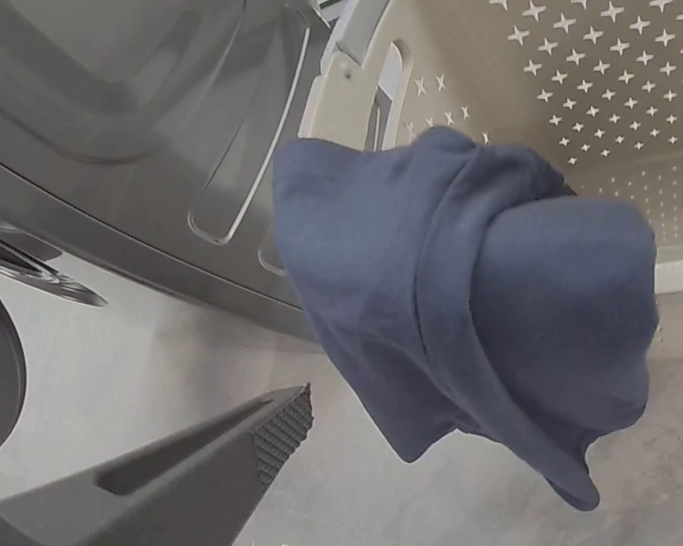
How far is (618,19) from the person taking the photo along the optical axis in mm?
242

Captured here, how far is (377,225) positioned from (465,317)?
44 millimetres

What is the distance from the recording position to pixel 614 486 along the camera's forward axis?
1.131 feet

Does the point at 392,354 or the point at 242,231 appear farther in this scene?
the point at 242,231

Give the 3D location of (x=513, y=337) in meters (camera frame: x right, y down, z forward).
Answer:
(0.051, 0.021, 0.126)

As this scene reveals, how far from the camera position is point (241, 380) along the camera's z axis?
72.2 cm

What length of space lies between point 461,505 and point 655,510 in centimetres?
19.9

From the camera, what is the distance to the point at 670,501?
30.6 centimetres

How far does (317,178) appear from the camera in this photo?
7.24 inches

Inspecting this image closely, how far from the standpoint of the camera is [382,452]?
1.718ft

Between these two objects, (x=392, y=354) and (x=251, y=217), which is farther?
(x=251, y=217)

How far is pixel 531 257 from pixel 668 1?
0.276 m

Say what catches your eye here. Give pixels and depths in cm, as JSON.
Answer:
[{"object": "cloth", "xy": [466, 290], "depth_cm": 12.0}]

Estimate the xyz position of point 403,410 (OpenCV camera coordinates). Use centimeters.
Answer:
(2.6, 6.4, 20.0)

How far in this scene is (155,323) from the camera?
3.129 ft

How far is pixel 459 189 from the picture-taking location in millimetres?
130

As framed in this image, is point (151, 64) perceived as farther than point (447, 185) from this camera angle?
Yes

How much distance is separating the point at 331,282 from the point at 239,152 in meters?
0.307
